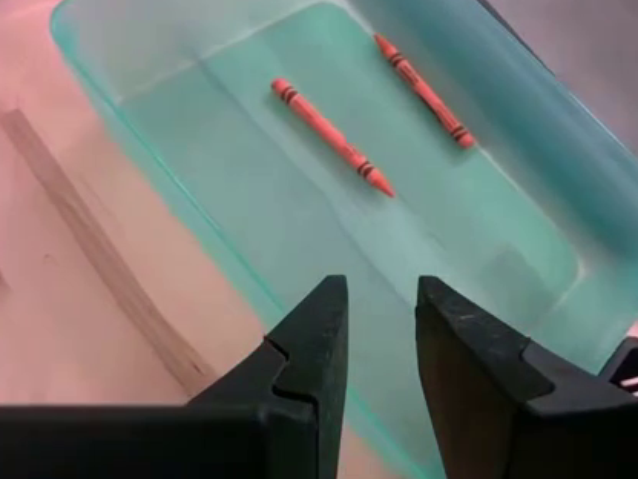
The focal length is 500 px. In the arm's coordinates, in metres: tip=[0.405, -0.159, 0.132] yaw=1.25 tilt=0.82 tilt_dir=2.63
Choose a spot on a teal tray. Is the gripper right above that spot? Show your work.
Teal tray: at (532, 215)
Spot straight below the gripper: (307, 381)
Error right in the image ≈ 0.133 m
Error up in the image ≈ 0.098 m
Image right, in the arm's axes = (cos(yaw), sin(yaw)) = (cos(1.25), sin(1.25)) = (0.315, 0.949)
Image up, in the arm's axes = (-sin(yaw), cos(yaw)) = (-0.949, 0.315)
Move = error right × image right + error up × image up = 0.133 × (0.315, 0.949) + 0.098 × (-0.949, 0.315) = (-0.051, 0.157) m
Target = tip + move = (0.405, -0.159) + (-0.051, 0.157) = (0.354, -0.002) m
Distance to move = √((-0.051)² + 0.157²) = 0.165 m
Lined up (within 0.02 m)? 0.165 ≥ 0.02, so no
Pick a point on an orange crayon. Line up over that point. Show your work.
Orange crayon: at (307, 112)
Spot straight below the gripper: (307, 381)
Error right in the image ≈ -0.006 m
Error up in the image ≈ 0.140 m
Image right, in the arm's axes = (cos(yaw), sin(yaw)) = (cos(1.25), sin(1.25)) = (0.315, 0.949)
Image up, in the arm's axes = (-sin(yaw), cos(yaw)) = (-0.949, 0.315)
Move = error right × image right + error up × image up = -0.006 × (0.315, 0.949) + 0.140 × (-0.949, 0.315) = (-0.135, 0.038) m
Target = tip + move = (0.405, -0.159) + (-0.135, 0.038) = (0.270, -0.121) m
Distance to move = √((-0.135)² + 0.038²) = 0.140 m
Already lined up (within 0.02 m)? 0.140 ≥ 0.02, so no
